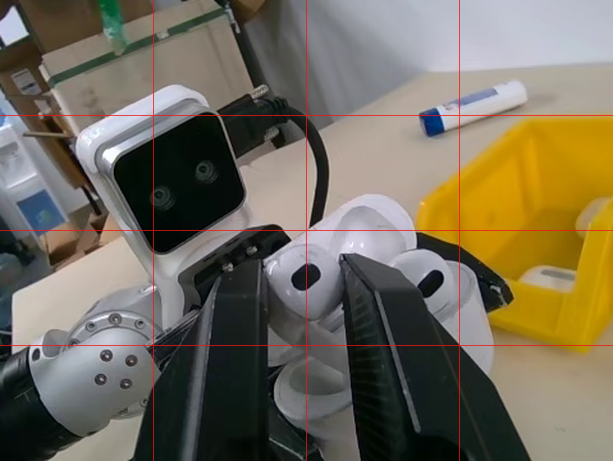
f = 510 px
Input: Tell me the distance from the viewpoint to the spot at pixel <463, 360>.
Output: 6.8 cm
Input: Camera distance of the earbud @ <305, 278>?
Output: 10.0 cm
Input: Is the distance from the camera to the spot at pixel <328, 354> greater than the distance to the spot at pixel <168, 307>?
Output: no
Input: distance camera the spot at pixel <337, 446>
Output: 11.5 cm
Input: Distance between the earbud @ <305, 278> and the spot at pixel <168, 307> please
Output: 10.9 cm
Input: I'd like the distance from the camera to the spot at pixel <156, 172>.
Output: 16.7 cm
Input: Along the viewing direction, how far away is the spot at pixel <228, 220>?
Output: 18.8 cm
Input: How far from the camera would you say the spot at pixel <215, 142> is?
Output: 17.8 cm
